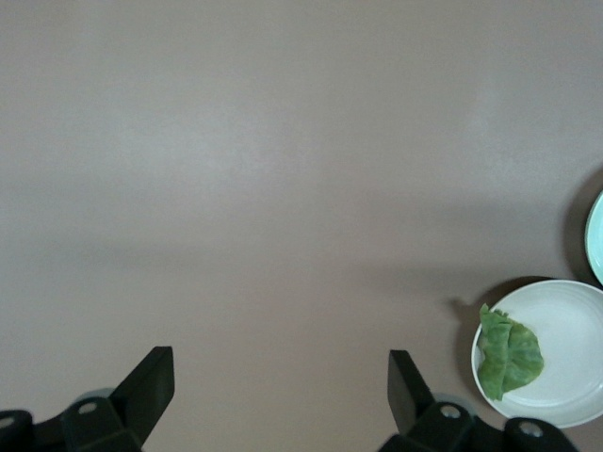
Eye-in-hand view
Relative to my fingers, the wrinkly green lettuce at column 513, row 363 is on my right.
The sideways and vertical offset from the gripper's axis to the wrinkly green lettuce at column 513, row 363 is 28.3 centimeters to the right and 13.8 centimeters down.
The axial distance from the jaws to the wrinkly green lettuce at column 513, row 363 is 29.8 centimeters.
